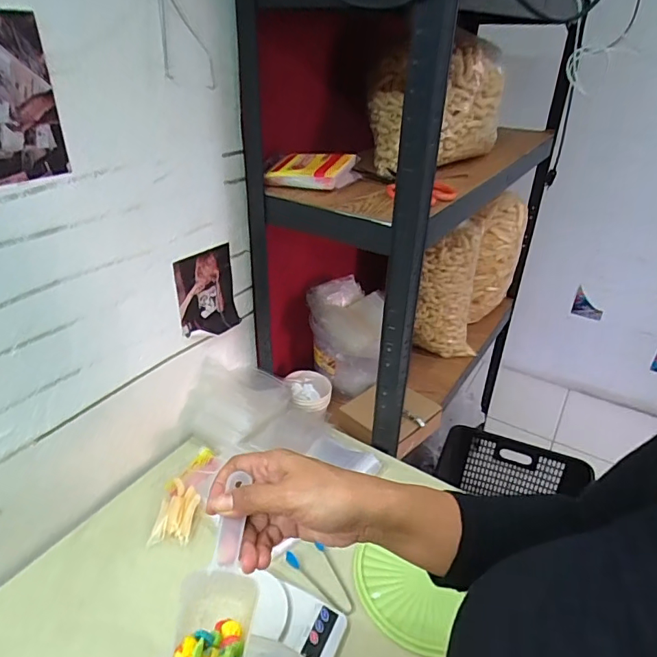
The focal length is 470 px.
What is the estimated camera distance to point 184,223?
705 millimetres

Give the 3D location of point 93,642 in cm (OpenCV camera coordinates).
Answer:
(-28.7, 38.4, 57.8)

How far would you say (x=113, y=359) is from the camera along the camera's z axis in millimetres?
690

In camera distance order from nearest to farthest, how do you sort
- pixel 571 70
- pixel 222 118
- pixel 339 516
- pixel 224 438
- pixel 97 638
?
1. pixel 339 516
2. pixel 97 638
3. pixel 222 118
4. pixel 224 438
5. pixel 571 70

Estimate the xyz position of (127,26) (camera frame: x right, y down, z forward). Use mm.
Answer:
(-230, -347, 543)

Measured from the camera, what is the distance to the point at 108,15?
0.531m

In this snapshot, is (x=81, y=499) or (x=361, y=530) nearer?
(x=361, y=530)

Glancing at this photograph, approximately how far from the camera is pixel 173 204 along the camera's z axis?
2.244ft

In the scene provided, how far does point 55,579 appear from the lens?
63.3 cm

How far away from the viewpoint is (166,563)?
0.668m

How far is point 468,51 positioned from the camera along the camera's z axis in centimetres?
75.1

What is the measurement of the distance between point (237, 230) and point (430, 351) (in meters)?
0.645

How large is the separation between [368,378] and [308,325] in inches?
7.20

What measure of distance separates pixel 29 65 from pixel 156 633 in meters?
0.664

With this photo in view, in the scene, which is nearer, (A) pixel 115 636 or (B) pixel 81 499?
(A) pixel 115 636

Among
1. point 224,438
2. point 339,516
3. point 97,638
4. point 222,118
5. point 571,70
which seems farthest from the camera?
point 571,70

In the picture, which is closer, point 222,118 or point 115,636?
point 115,636

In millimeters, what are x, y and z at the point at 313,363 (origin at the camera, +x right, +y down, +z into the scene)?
(-36, 82, 1094)

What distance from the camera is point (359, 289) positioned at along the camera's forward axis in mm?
1042

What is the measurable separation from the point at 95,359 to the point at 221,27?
475mm

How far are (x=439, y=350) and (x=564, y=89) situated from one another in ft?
2.419

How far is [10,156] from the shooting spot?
19.22 inches

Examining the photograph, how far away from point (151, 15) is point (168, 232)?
266mm
